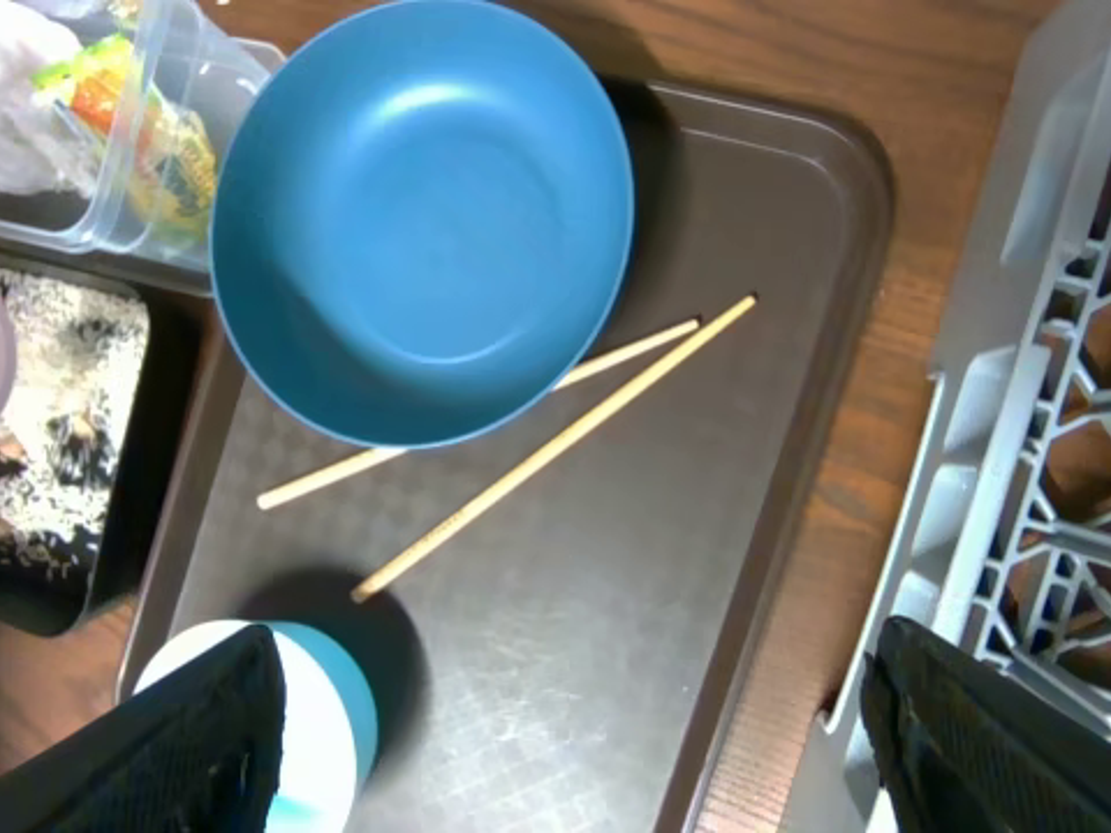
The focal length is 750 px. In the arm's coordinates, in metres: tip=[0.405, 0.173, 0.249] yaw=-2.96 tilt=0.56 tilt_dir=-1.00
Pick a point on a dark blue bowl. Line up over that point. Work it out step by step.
Dark blue bowl: pixel (417, 220)
Spot straight below the gripper: (695, 535)
Gap right in the image ≈ -0.136 m
Gap up in the image ≈ 0.153 m
Image right, in the arm's axes = (cos(yaw), sin(yaw)) = (cos(-2.96), sin(-2.96)) = (-0.984, -0.181)
Image up, in the arm's axes = (-sin(yaw), cos(yaw)) = (0.181, -0.984)
Move = gap right * image right + gap up * image up = -0.136 * (-0.984, -0.181) + 0.153 * (0.181, -0.984) = (0.162, -0.126) m
New position = tip + move = (0.405, 0.173) + (0.162, -0.126) = (0.567, 0.047) m
Distance to move = sqrt(0.162^2 + (-0.126)^2) = 0.205 m
Lined up before moving (within 0.02 m)? 0.205 >= 0.02, so no
